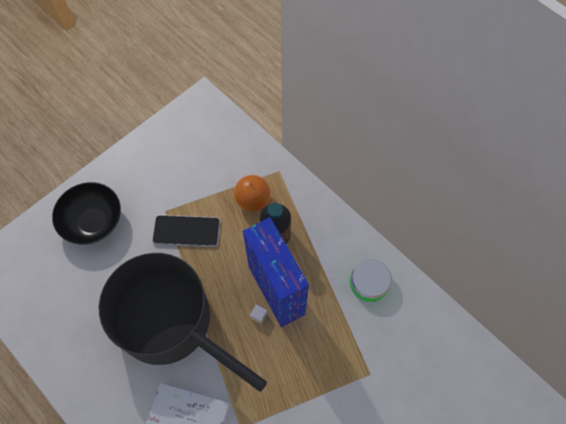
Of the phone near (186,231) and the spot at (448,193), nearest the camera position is the phone near (186,231).
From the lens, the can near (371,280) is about 1.23 m away.
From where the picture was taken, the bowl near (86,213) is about 1.33 m away.
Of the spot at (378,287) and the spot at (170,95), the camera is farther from the spot at (170,95).
